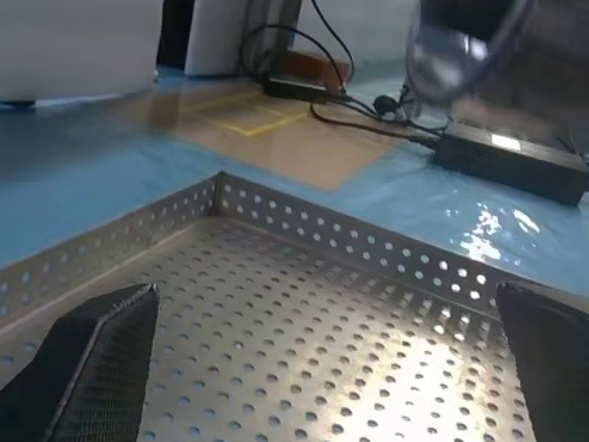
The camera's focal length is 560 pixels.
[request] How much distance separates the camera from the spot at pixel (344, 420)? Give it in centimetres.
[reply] I'd say 28.3 centimetres.
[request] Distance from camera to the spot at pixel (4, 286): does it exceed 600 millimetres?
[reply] Nope
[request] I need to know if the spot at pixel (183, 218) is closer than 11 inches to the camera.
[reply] Nope
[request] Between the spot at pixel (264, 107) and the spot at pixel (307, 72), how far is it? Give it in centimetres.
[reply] Roughly 23.2 centimetres in a straight line.
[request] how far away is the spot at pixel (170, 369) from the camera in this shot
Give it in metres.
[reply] The camera is 0.288 metres from the spot at pixel (170, 369).
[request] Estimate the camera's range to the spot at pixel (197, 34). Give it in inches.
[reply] Roughly 37.5 inches.
